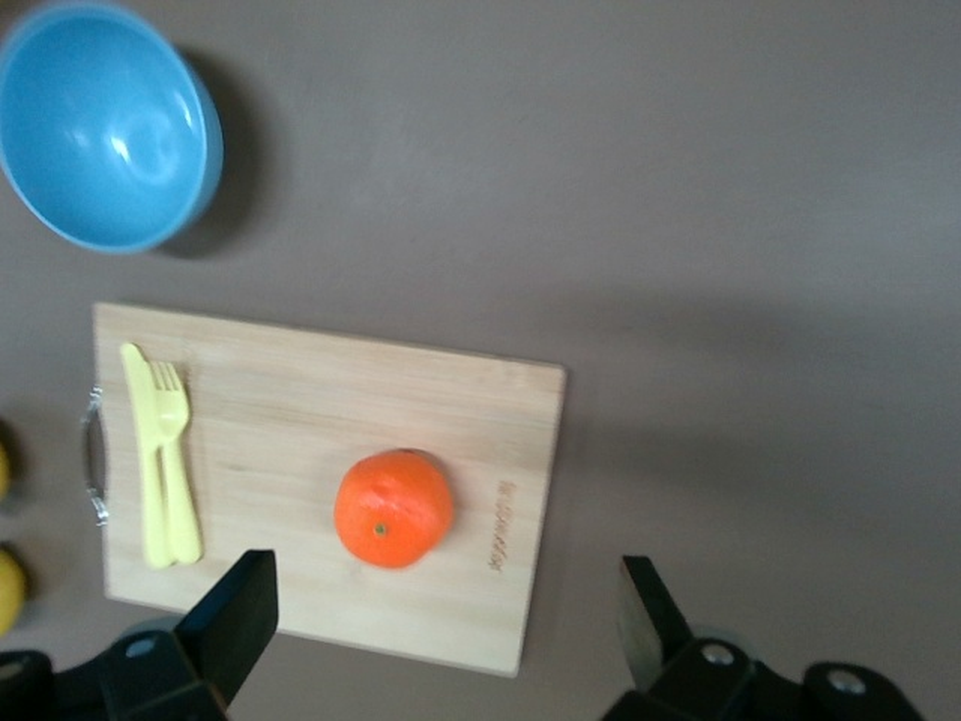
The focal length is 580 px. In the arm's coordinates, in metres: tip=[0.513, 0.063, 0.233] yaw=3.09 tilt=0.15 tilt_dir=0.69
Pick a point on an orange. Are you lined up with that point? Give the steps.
Orange: pixel (395, 503)
Going straight down, the gripper lands at: (507, 396)
Offset right in the picture ~ -0.066 m
Offset up in the picture ~ -0.056 m
Picture right, in the arm's axes = (cos(yaw), sin(yaw)) = (cos(3.09), sin(3.09)) = (-0.999, 0.052)
Picture up, in the arm's axes = (-sin(yaw), cos(yaw)) = (-0.052, -0.999)
Move = offset right * picture right + offset up * picture up = -0.066 * (-0.999, 0.052) + (-0.056) * (-0.052, -0.999) = (0.069, 0.053) m
Target = tip + move = (0.513, 0.063) + (0.069, 0.053) = (0.582, 0.116) m
Length of the move = sqrt(0.069**2 + 0.053**2) = 0.087 m
Lined up (within 0.02 m)? 0.087 >= 0.02, so no
